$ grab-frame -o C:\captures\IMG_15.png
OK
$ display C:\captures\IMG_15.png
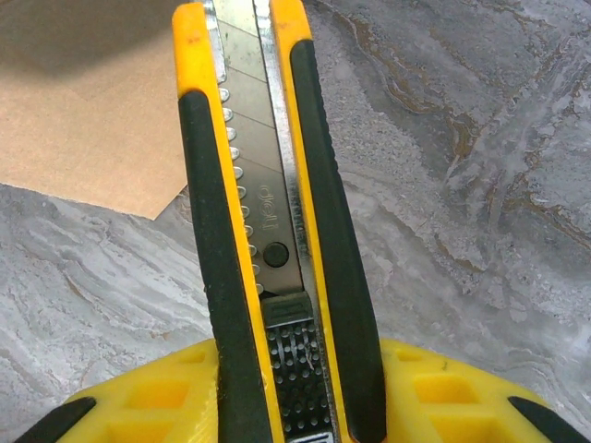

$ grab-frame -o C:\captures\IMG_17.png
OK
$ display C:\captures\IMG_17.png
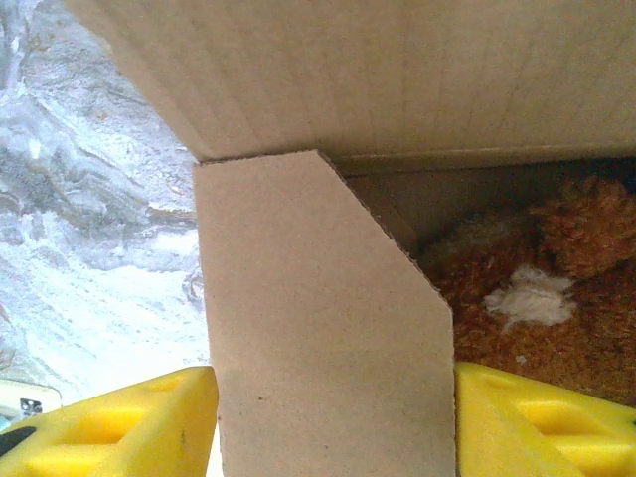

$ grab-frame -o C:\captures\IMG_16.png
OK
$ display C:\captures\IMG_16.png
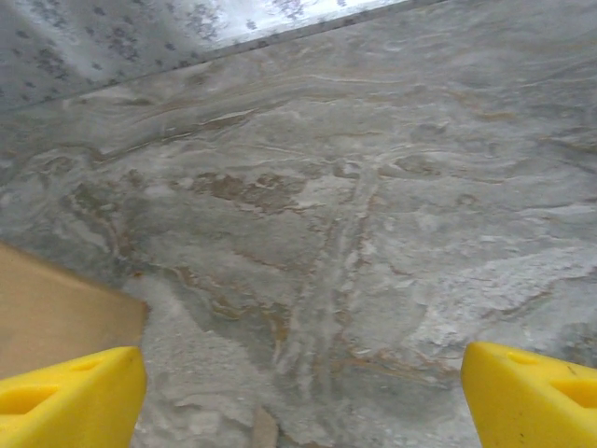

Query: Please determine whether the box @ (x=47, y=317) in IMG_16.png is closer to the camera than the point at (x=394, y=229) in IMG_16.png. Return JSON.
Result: {"answer": true}
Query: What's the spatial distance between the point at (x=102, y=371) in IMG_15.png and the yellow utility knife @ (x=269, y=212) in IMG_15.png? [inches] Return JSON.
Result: {"answer_in": 8.1}
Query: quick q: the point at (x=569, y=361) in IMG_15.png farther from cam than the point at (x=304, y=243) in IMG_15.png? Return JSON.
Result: {"answer": true}
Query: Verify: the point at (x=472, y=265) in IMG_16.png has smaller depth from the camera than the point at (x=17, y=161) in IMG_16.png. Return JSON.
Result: {"answer": true}
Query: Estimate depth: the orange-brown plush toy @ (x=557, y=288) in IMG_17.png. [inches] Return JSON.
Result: {"answer_in": 6.2}
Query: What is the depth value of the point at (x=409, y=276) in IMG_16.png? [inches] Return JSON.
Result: {"answer_in": 10.8}
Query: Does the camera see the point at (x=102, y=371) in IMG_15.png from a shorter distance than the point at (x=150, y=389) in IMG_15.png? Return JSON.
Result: {"answer": false}
